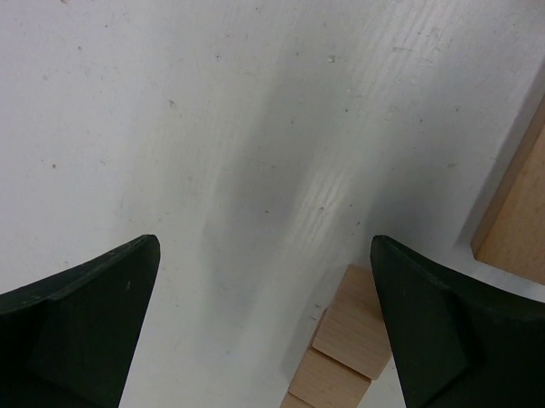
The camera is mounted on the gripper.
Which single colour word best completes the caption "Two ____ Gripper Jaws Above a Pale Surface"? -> Black
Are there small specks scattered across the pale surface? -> Yes, small specks are scattered across the pale surface.
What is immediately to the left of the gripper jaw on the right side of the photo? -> A row of small wooden blocks
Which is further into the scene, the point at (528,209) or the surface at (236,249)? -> the surface at (236,249)
